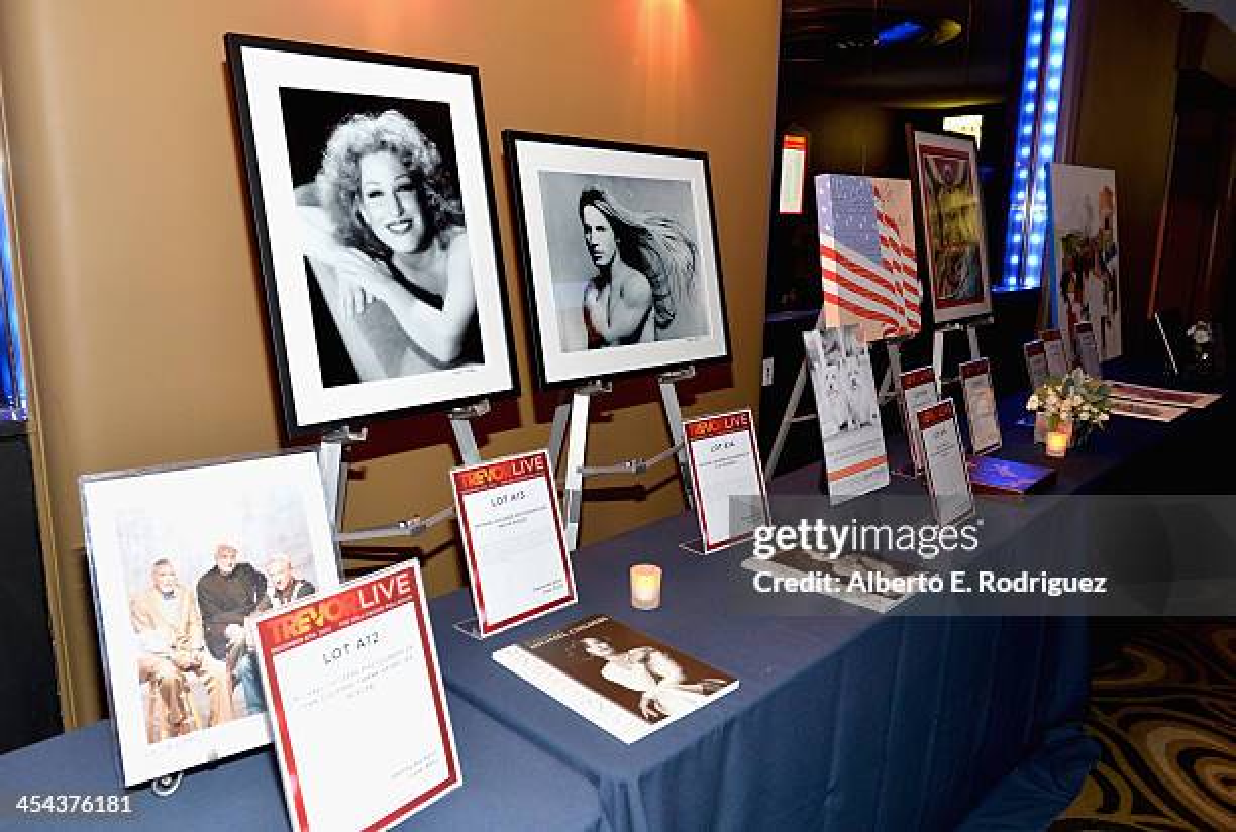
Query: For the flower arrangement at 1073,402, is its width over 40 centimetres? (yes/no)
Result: no
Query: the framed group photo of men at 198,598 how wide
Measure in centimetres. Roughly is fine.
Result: 33
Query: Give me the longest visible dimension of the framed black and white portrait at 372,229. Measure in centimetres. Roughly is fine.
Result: 62
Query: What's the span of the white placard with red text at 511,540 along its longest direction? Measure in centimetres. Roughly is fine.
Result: 28
